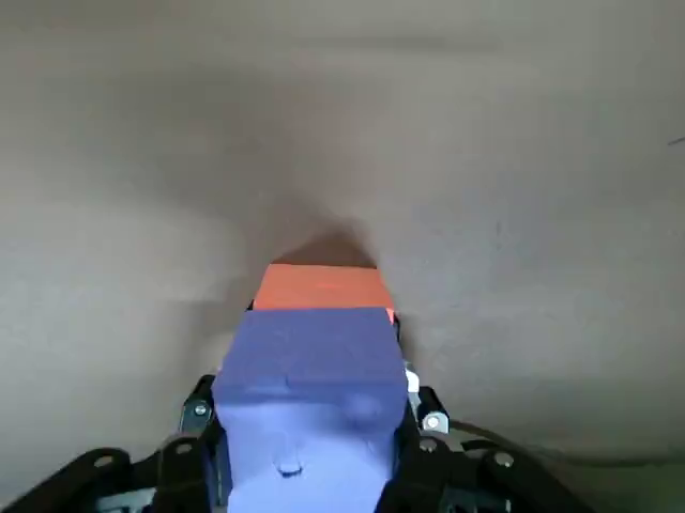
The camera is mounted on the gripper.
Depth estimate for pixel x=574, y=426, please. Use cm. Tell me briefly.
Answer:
The estimated depth of pixel x=574, y=426 from the camera is 27.4 centimetres.
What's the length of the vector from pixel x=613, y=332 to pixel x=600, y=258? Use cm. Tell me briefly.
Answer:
In the real scene, pixel x=613, y=332 and pixel x=600, y=258 are separated by 5.1 centimetres, point to point.
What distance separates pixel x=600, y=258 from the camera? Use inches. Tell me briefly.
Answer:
Pixel x=600, y=258 sits 9.5 inches from the camera.
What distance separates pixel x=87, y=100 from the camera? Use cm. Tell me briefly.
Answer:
Looking through the camera, pixel x=87, y=100 is about 20.9 centimetres away.
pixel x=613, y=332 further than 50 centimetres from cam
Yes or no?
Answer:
no
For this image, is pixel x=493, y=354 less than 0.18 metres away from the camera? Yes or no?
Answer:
no
